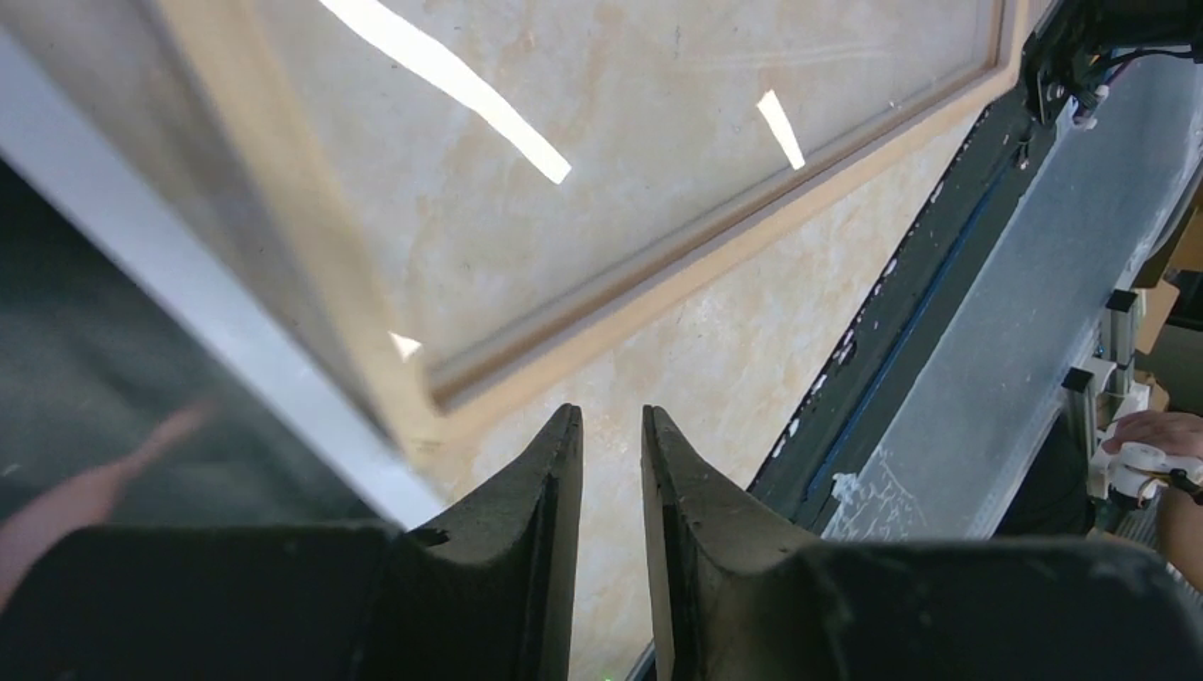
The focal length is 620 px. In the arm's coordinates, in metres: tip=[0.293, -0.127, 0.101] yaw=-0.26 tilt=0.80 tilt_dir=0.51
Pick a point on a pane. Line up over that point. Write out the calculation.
Pane: pixel (633, 78)
Where the gripper would land: (459, 324)
Gap right in the image: about 0.076 m
Gap up in the image: about 0.084 m
Image right, in the arm's axes = (cos(yaw), sin(yaw)) = (cos(-0.26), sin(-0.26)) = (0.966, -0.257)
Image up, in the arm's axes = (-sin(yaw), cos(yaw)) = (0.257, 0.966)
Move = gap right * image right + gap up * image up = 0.076 * (0.966, -0.257) + 0.084 * (0.257, 0.966) = (0.095, 0.062) m
New position = tip + move = (0.293, -0.127) + (0.095, 0.062) = (0.388, -0.065) m
Distance to move = sqrt(0.095^2 + 0.062^2) = 0.113 m
Already lined up (within 0.02 m)? 0.113 >= 0.02, so no
